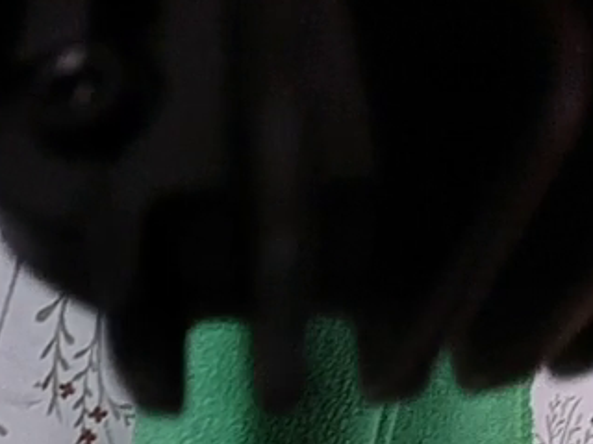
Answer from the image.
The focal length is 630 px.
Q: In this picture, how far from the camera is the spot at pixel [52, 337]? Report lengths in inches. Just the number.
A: 5.7
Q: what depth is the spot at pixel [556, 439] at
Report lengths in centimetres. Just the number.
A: 22.1
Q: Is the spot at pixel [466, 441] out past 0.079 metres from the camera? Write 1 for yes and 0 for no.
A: 1
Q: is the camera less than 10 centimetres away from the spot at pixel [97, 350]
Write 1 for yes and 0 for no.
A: 0
